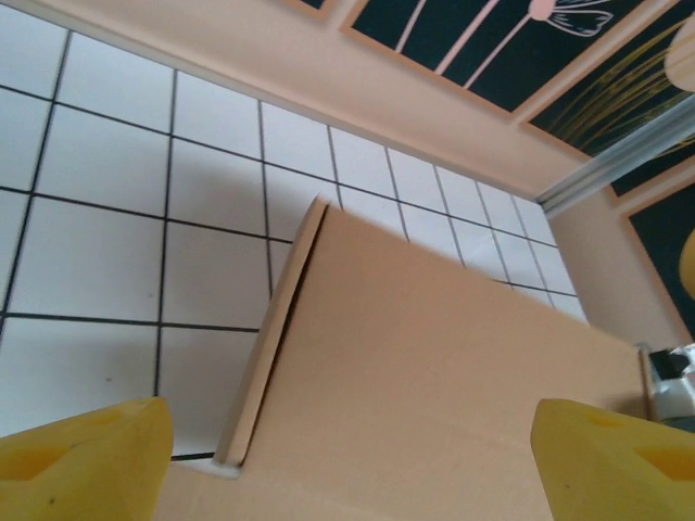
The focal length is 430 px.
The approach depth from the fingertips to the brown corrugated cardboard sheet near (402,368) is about thirteen centimetres.
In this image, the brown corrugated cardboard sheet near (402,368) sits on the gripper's right.
